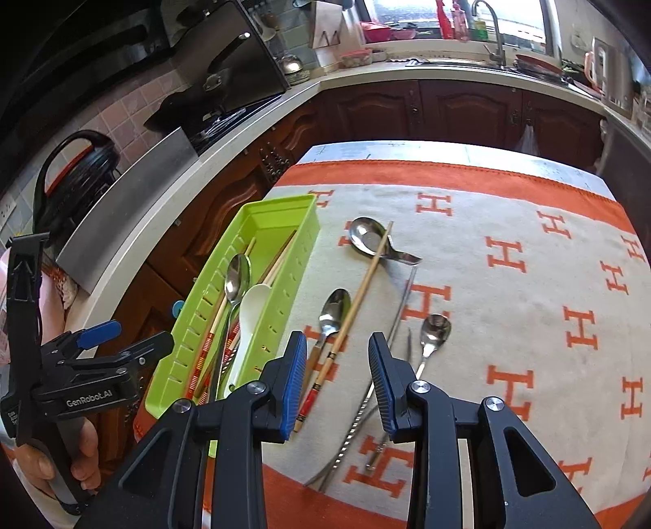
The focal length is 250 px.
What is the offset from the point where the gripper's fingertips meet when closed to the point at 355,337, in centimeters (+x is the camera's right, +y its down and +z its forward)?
(1.6, 1.6, 9.7)

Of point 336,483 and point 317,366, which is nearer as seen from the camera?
point 336,483

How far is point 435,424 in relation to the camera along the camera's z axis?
0.060m

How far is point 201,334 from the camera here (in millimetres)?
261

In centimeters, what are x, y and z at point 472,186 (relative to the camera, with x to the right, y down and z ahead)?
(19.7, -13.6, 30.6)

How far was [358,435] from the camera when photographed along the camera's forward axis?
0.172m

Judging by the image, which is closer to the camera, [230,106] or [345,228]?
[345,228]

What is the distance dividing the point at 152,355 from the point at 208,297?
0.148 meters

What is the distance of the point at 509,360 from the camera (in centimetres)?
17.0

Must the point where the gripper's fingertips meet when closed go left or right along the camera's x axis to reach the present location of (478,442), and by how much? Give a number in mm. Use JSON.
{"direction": "right", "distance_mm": 44}

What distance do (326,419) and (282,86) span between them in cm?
95.6

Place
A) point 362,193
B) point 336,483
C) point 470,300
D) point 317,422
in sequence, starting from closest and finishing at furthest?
point 336,483 < point 317,422 < point 470,300 < point 362,193

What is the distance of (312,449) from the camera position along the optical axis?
6.79 inches

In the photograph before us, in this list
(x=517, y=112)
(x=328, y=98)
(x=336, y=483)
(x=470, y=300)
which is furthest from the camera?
(x=328, y=98)

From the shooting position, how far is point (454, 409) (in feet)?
0.218

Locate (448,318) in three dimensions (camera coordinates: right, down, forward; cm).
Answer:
(10.3, 3.5, 21.1)

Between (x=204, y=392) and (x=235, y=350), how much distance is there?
0.061 metres

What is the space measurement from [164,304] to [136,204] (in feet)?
0.639

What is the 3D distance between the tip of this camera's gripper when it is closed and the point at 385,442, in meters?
0.104

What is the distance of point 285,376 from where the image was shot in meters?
0.084

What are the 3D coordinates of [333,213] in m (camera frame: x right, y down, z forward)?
(-0.004, -0.092, 0.339)

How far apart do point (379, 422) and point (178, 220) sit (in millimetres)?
444

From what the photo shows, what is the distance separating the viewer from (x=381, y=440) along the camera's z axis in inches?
6.50

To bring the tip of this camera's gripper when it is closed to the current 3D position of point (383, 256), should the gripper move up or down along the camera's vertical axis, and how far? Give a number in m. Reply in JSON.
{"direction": "up", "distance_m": 0.061}

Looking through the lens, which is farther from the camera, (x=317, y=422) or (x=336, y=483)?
(x=317, y=422)

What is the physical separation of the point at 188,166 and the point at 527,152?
3.341ft

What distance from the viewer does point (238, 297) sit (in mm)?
277
